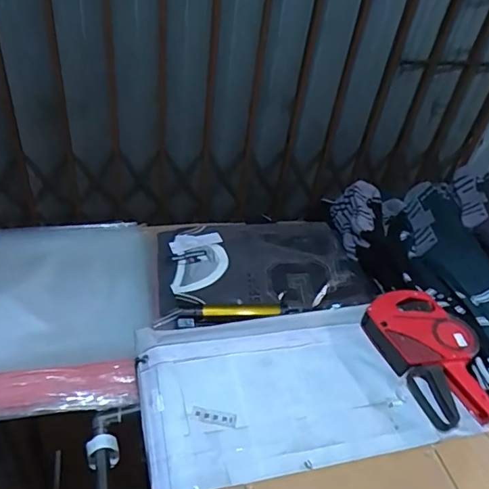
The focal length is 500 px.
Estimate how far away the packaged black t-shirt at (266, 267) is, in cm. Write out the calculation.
Opposite edges: (157, 311), (375, 284)
Real size ≈ 42.8 cm
Apparent size = √((375 - 157)² + (311 - 284)²) = 220 px
Distance = focal length × real size / apparent size = 500 × 42.8 / 220 = 97.3 cm
